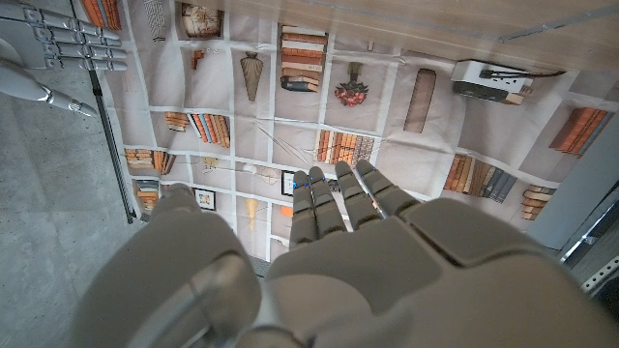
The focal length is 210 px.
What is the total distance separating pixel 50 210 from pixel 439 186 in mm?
1480

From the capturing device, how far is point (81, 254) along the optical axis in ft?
3.414

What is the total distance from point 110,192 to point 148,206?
233mm

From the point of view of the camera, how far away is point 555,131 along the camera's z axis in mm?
553

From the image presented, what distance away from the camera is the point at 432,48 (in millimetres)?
513

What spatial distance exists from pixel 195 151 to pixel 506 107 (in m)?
1.025

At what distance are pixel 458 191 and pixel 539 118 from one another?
0.823ft

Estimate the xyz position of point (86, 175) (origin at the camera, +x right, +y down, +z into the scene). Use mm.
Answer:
(-988, -17, 974)

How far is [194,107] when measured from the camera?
782mm

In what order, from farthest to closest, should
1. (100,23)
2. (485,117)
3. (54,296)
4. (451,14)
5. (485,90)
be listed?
1. (54,296)
2. (100,23)
3. (485,117)
4. (485,90)
5. (451,14)

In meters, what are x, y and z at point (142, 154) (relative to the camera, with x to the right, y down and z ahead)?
(-0.709, -0.102, 0.941)

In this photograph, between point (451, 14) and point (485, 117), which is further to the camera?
point (485, 117)

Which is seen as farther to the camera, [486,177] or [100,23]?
[100,23]

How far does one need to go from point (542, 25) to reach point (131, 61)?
1.088 m

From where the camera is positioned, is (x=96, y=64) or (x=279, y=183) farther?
(x=279, y=183)

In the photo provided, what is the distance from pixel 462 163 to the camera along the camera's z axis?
649mm

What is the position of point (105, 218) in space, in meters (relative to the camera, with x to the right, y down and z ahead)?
(-1.030, 0.187, 1.113)

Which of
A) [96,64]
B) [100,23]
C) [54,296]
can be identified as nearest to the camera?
[96,64]

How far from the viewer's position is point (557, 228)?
1.403 meters

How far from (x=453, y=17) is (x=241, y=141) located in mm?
671

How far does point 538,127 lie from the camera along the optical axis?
1.864 feet

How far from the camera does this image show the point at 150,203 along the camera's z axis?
1.050 meters

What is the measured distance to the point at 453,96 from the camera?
1.962 feet
